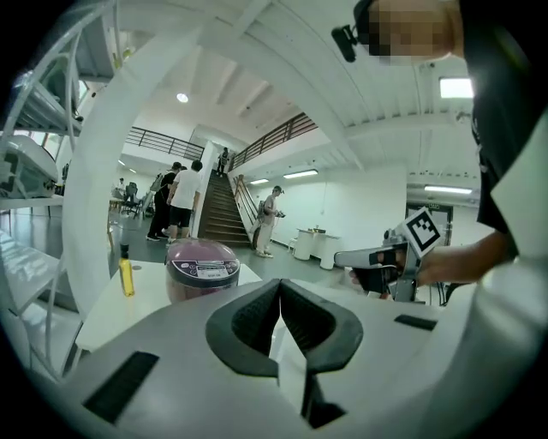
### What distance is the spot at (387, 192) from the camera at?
Maybe 221.8 cm.

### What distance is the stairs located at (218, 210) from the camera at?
Maybe 371.7 cm.

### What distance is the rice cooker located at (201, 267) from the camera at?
Maybe 32.2 cm.

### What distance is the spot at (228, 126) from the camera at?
Maybe 596.8 cm.

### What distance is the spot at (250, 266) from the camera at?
Maybe 217.0 cm.

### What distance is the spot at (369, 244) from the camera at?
Maybe 237.2 cm.

